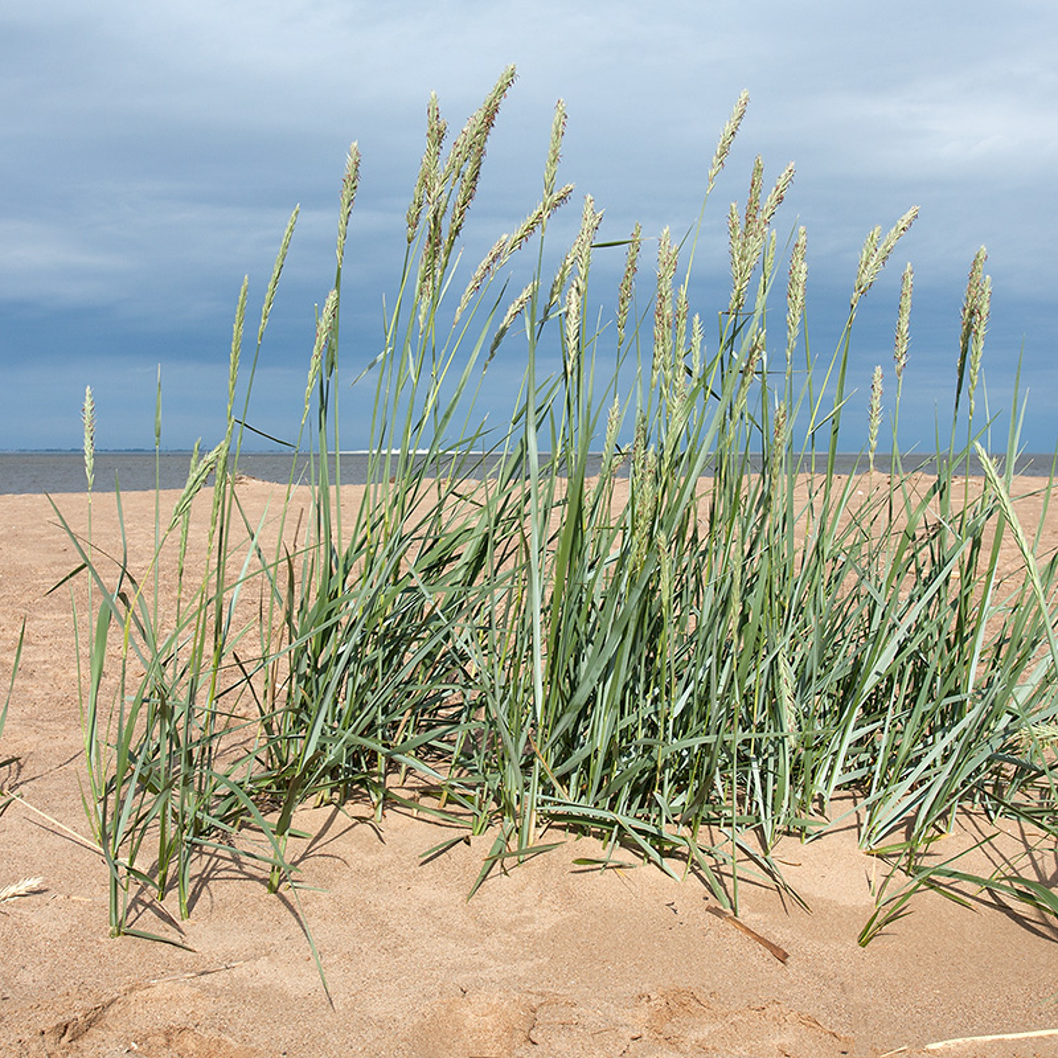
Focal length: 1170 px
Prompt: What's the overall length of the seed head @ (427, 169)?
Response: 17.4 cm

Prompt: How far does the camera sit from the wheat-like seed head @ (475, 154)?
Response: 132.4 cm

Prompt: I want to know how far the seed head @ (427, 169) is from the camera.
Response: 132.8 cm

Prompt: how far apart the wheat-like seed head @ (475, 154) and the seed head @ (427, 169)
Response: 5.7 cm

